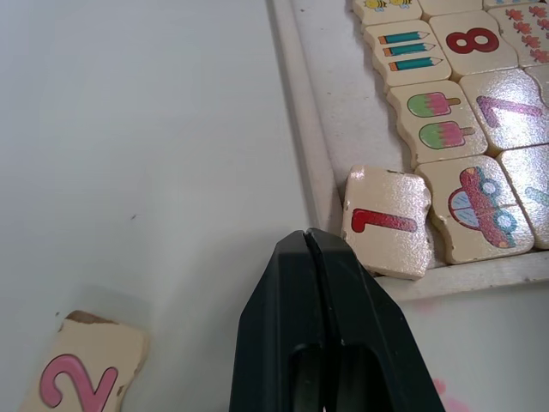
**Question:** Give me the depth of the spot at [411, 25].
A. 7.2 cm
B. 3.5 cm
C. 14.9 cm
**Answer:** C

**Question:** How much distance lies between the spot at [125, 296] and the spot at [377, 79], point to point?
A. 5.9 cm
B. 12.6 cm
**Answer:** B

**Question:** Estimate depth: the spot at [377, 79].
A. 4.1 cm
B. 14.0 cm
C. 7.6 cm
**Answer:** B

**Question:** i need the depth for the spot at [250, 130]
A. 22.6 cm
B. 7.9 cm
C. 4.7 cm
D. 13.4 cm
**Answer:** D

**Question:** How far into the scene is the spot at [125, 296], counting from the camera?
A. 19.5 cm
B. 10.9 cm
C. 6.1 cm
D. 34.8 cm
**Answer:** B

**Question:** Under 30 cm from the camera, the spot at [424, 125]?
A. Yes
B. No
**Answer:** A

